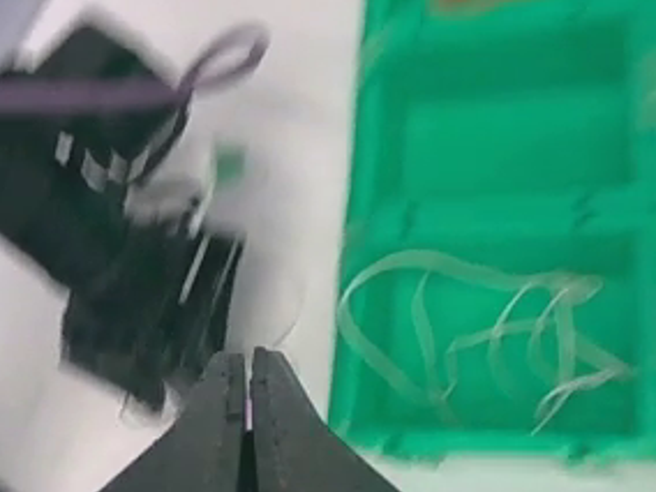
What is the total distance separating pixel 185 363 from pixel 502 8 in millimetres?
270

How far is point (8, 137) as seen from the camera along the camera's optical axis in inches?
15.47

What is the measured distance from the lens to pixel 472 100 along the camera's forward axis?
582 millimetres

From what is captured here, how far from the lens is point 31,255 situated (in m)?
0.449

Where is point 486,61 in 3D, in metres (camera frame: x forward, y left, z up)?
(0.539, -0.092, 0.108)

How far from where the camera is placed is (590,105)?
1.810ft

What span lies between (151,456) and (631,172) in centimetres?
47.4

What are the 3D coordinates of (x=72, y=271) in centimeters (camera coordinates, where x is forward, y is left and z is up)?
(46.5, 13.4, -1.3)

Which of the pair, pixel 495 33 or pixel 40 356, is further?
pixel 40 356

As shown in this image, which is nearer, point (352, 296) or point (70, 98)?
point (70, 98)

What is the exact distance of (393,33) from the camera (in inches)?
21.08

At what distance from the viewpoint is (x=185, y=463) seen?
3.74 inches

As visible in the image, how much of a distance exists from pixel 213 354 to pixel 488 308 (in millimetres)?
165

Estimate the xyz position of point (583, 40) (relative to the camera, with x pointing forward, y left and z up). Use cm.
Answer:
(51.0, -14.0, 11.3)

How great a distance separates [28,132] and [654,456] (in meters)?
0.312

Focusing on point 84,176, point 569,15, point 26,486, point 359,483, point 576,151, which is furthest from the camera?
point 26,486

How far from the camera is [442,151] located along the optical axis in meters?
0.578

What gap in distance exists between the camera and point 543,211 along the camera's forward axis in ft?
1.504

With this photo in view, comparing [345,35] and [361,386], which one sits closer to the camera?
[361,386]

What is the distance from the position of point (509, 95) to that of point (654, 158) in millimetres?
142

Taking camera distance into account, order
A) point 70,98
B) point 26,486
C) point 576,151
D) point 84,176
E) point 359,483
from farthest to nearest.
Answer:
1. point 26,486
2. point 576,151
3. point 84,176
4. point 70,98
5. point 359,483

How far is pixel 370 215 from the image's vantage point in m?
0.519

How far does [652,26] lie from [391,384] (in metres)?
0.237
